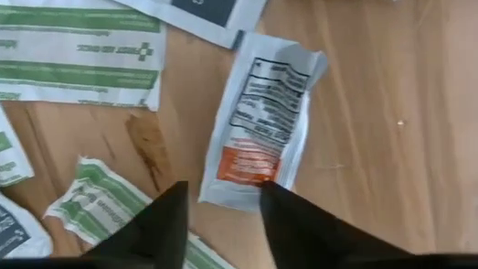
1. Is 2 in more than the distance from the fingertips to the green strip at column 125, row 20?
No
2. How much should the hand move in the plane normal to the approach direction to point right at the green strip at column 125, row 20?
Left 1.4 in / up 2.3 in
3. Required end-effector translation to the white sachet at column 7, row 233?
Left 3.5 in / down 0.8 in / forward 0.0 in
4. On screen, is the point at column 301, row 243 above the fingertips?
No
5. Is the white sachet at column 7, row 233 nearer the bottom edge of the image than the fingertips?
Yes
